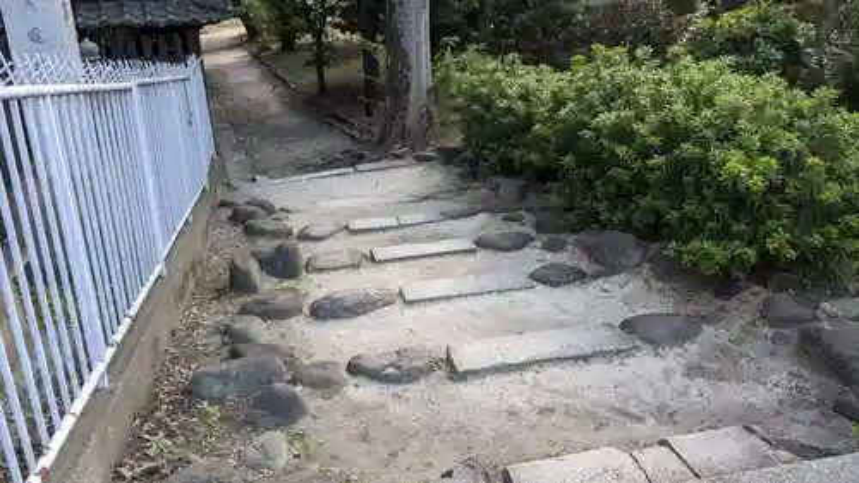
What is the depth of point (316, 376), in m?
3.79
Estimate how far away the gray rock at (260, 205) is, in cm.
746.5
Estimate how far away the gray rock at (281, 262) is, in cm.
541.4
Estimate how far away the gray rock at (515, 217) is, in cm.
657.4
